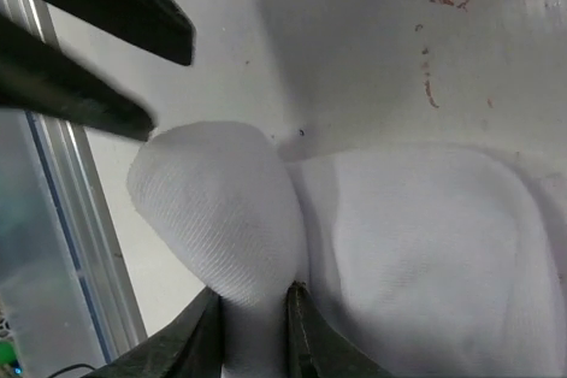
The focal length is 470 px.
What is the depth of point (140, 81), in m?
0.206
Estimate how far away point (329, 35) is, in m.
0.124
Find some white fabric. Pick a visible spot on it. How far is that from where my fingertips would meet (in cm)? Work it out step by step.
Where the fingertips would meet: pixel (256, 294), depth ≈ 14.9 cm
White fabric: pixel (420, 247), depth ≈ 11.7 cm
Forward = object depth − fingertip depth = 11.7 − 14.9 = -3.2 cm
Right of the fingertips ≈ 4.2 cm
Down from the fingertips ≈ -1.6 cm
Distance = √(forward² + right² + down²) = √((-3.2)² + 4.2² + (-1.6)²) = 5.5 cm
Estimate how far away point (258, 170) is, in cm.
13.0
